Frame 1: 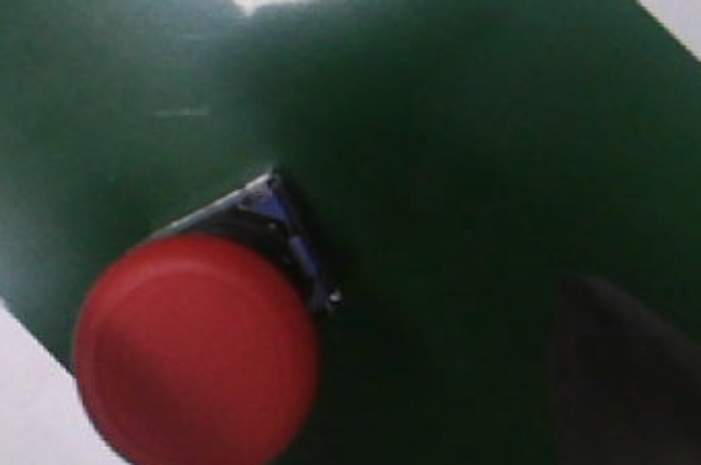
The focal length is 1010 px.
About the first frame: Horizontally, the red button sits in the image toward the left.
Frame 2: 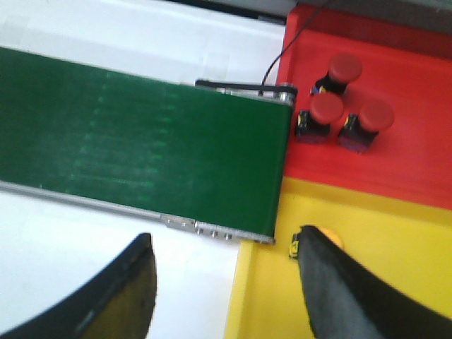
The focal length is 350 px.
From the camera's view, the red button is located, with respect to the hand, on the right.
